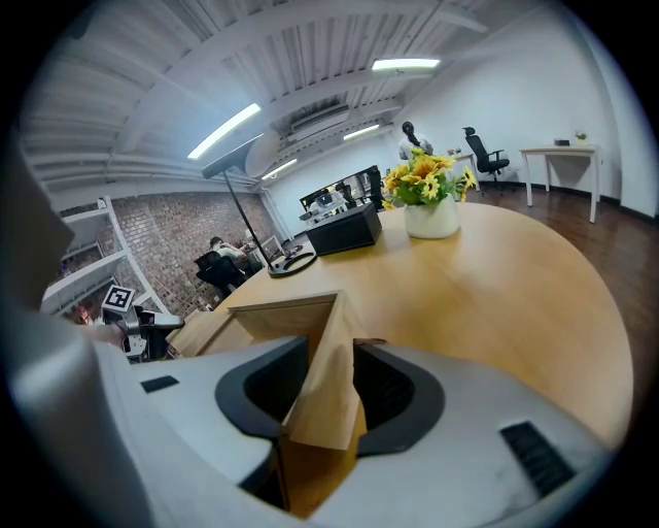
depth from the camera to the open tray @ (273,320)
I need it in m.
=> Close to 0.202 m.
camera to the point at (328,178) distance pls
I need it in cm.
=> Estimated at 485.8 cm.
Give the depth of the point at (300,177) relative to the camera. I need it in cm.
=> 489.3 cm, roughly.
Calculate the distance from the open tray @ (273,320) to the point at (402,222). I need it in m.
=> I get 0.464 m.
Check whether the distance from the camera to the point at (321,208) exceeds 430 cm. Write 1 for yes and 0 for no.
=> 0
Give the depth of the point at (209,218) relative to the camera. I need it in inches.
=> It's about 105.3 in away.
